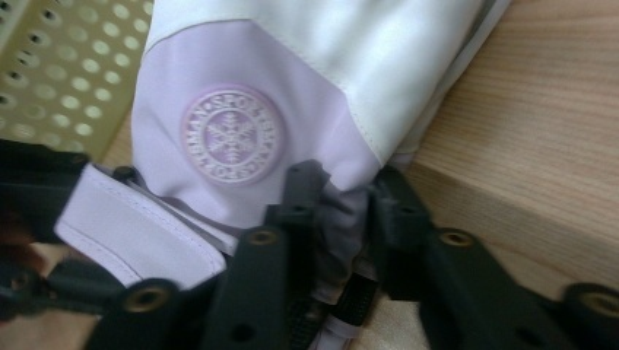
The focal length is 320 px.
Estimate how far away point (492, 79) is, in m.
0.115
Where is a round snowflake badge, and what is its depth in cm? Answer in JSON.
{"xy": [232, 133], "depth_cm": 8.9}
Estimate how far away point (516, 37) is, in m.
0.115
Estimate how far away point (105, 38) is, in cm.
22.5
